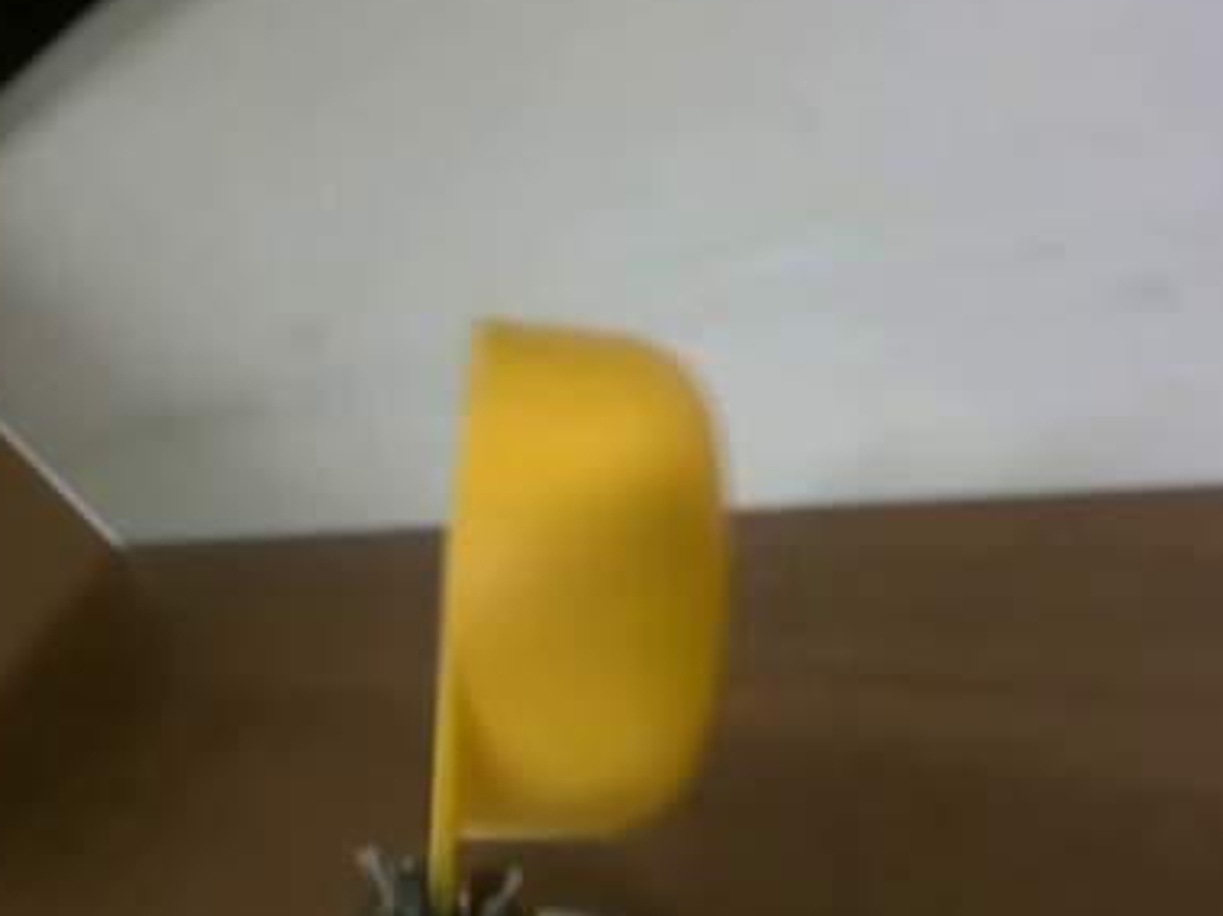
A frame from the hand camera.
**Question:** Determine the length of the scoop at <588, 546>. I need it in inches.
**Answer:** 2.0 in

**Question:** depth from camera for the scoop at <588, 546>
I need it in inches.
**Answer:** 3.8 in

